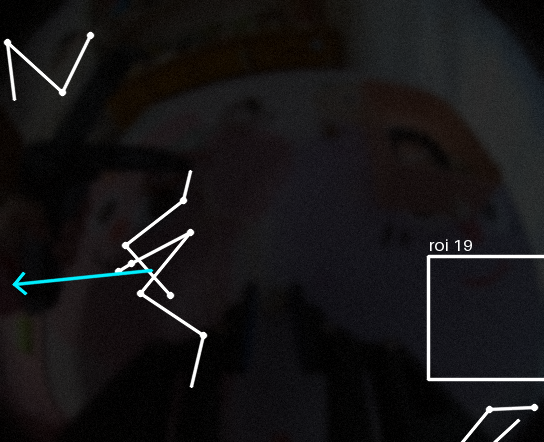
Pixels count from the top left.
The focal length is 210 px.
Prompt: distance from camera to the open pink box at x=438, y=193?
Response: Approx. 0.119 metres

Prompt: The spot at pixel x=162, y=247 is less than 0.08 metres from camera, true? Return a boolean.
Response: False

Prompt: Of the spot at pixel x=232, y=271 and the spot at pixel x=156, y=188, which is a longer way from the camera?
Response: The spot at pixel x=156, y=188

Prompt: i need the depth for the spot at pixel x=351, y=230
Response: Approx. 0.148 metres

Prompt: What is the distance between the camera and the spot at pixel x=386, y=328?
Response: Approx. 0.110 metres

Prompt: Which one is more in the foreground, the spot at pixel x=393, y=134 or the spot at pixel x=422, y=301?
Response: The spot at pixel x=422, y=301

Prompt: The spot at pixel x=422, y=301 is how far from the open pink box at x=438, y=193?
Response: Approx. 0.081 metres

